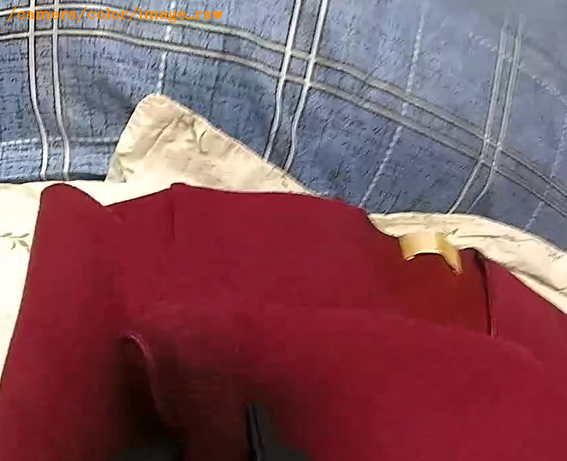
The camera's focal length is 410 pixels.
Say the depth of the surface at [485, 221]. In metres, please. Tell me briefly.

Close to 0.29 metres.

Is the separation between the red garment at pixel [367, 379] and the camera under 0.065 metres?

No

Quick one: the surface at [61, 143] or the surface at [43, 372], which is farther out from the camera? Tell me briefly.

The surface at [61, 143], I'd say.

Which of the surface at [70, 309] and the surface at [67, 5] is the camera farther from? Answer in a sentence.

The surface at [67, 5] is the more distant one.

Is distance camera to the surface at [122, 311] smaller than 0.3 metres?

Yes

